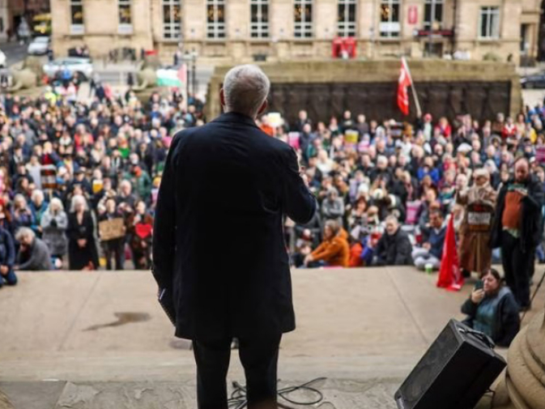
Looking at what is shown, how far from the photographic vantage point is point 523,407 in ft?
12.0

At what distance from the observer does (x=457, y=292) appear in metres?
8.75

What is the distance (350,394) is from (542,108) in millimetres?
22346

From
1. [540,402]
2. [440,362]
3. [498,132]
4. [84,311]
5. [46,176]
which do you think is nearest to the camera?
[540,402]

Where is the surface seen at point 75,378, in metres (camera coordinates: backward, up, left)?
(-5.00, -1.05, 1.19)

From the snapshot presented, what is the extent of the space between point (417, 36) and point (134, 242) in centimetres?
4098

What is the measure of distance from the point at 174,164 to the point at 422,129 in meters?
20.8

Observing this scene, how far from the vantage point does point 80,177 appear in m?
14.2

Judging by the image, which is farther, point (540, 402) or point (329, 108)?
point (329, 108)

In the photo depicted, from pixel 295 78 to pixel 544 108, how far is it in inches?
296

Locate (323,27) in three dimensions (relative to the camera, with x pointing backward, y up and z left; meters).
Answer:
(-49.69, 10.58, -3.06)

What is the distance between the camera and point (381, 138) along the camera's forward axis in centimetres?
1946

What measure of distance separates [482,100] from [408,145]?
8.84 meters

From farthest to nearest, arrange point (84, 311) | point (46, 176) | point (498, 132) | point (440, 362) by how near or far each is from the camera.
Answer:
point (498, 132), point (46, 176), point (84, 311), point (440, 362)

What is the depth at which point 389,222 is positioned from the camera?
1043 centimetres

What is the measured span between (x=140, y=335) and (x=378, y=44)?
4435 cm

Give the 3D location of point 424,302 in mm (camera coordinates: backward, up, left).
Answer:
(-8311, -981, -1525)

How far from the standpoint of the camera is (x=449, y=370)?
411cm

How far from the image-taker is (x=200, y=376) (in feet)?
12.7

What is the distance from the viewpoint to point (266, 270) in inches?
142

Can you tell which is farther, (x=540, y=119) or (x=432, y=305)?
(x=540, y=119)

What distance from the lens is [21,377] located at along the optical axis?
16.6 ft
